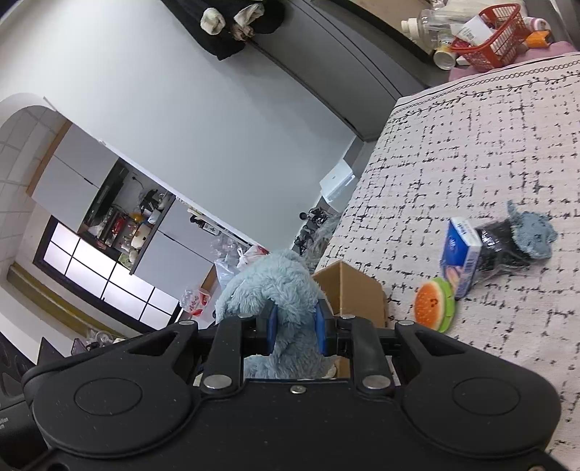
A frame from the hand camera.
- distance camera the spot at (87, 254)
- About 2.299 meters.
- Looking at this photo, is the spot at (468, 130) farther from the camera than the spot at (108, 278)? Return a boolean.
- False
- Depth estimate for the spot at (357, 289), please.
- About 0.296 meters.
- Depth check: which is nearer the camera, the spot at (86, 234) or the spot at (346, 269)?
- The spot at (346, 269).
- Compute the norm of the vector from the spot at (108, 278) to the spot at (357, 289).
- About 3.064 meters.
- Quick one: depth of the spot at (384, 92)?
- About 1.169 meters.
